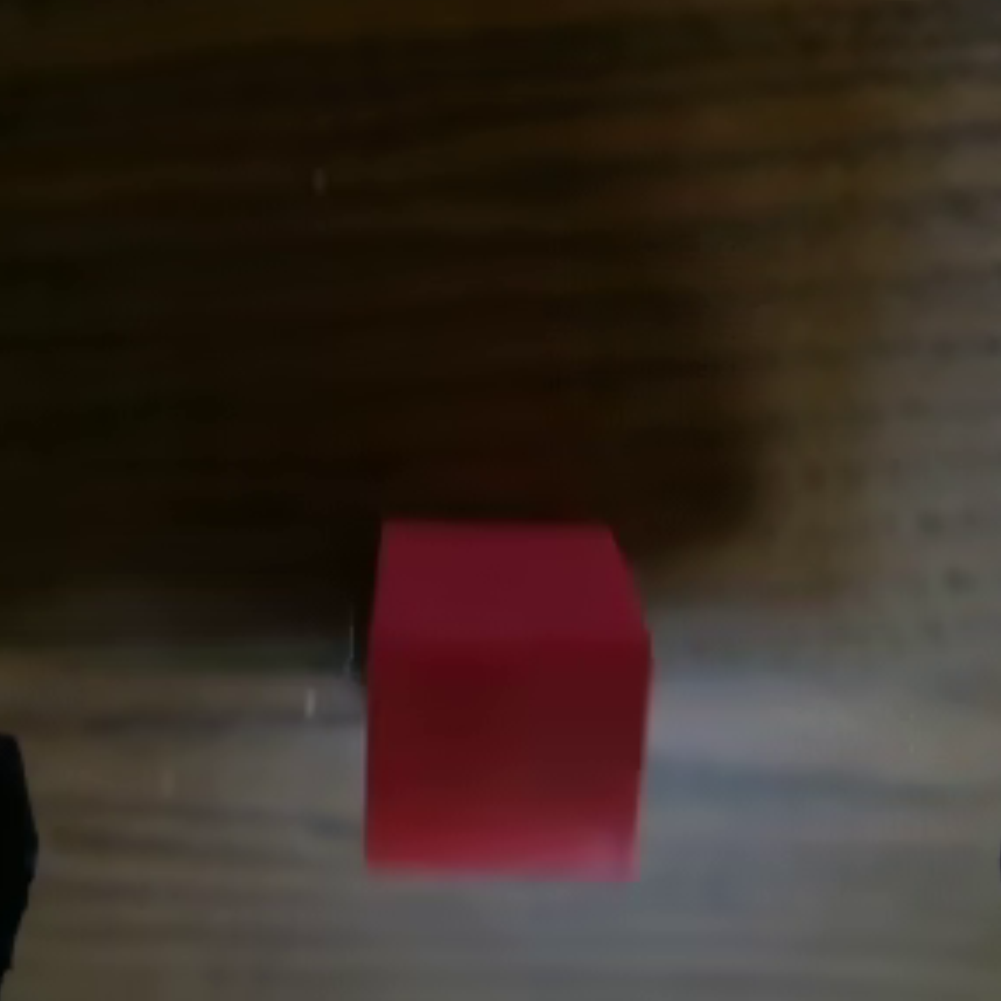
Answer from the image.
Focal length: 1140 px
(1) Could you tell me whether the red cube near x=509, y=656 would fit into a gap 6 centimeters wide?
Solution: Yes
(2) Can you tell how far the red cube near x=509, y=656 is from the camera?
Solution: Approximately 0.100 meters
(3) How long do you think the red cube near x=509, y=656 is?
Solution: Approximately 0.036 meters
